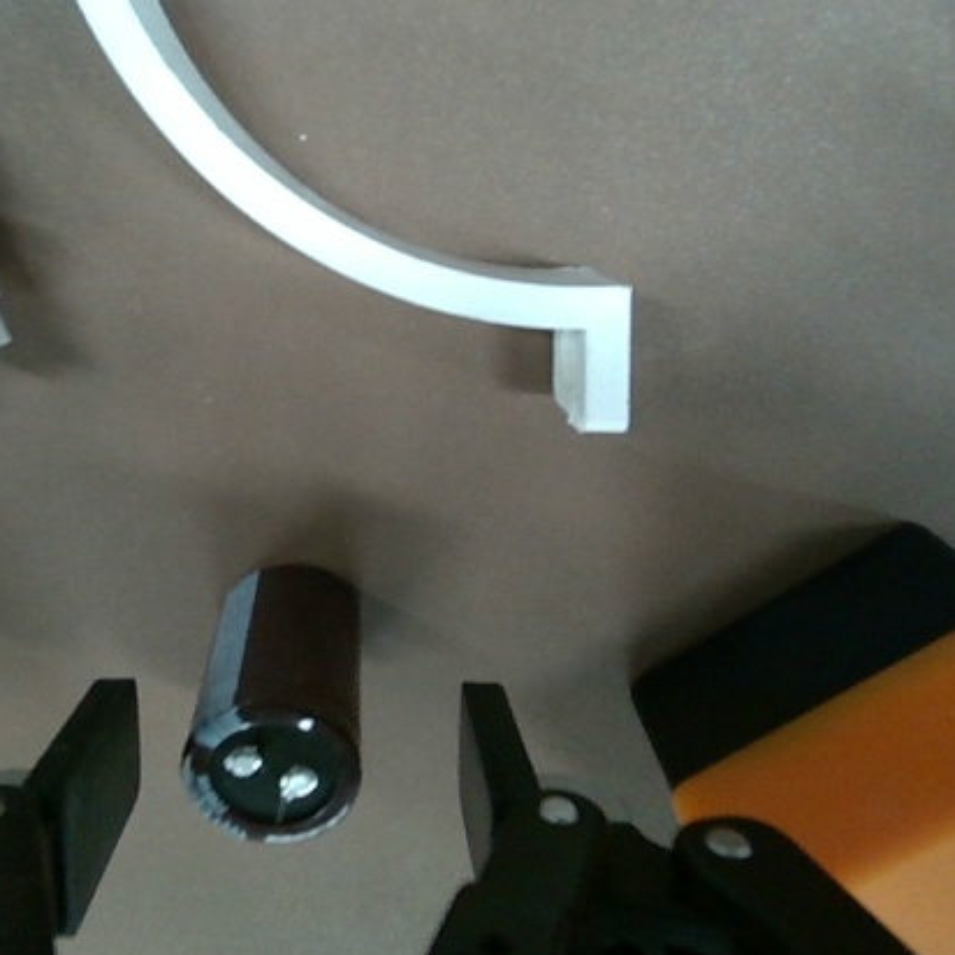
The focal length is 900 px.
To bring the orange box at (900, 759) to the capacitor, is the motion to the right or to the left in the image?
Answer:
left
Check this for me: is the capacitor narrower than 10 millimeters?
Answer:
nope
